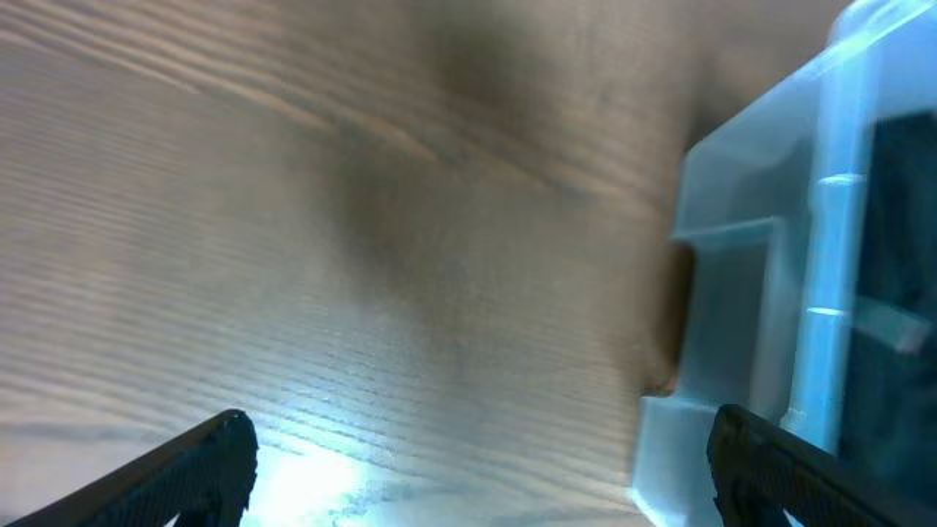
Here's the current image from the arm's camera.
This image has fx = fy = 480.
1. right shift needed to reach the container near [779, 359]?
Yes.
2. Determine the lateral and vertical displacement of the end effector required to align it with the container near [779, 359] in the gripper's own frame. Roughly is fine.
Right by 12 centimetres, down by 4 centimetres.
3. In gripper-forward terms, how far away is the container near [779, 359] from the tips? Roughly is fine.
8 centimetres.
